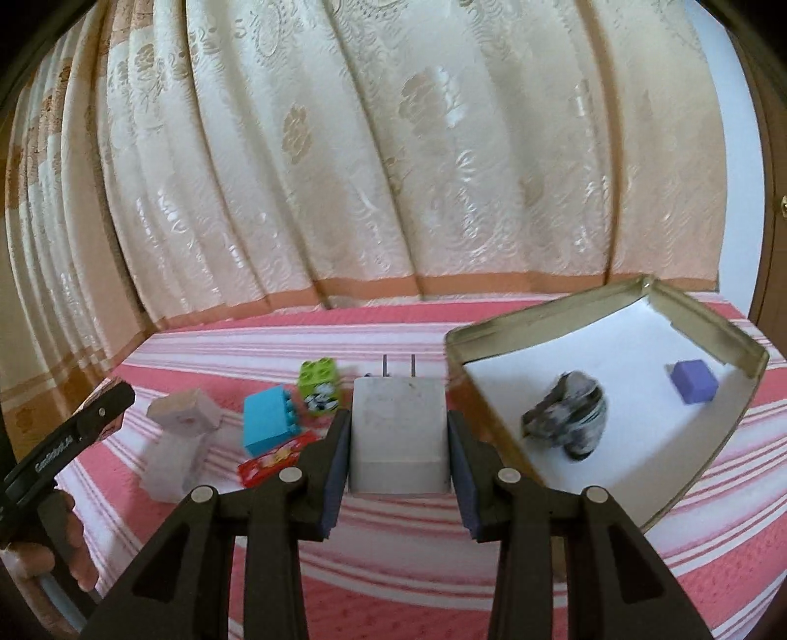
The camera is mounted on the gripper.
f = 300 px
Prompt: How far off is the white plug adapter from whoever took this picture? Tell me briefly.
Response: Around 4.1 inches.

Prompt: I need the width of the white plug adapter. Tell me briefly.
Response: Just about 1.4 inches.

